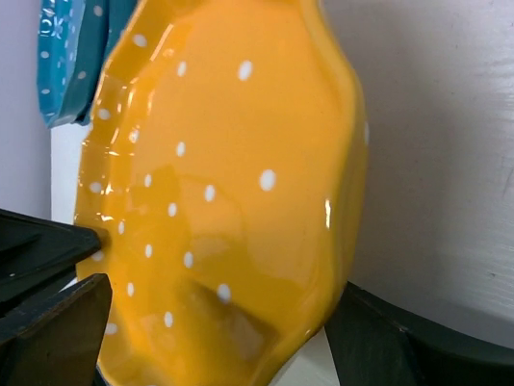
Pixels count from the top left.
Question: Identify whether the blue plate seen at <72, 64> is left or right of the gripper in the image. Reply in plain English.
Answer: To grasp the blue plate seen at <72, 64>, the jaws have to slide left.

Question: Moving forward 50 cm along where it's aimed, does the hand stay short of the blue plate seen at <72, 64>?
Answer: no

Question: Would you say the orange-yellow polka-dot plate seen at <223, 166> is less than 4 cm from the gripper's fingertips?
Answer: no

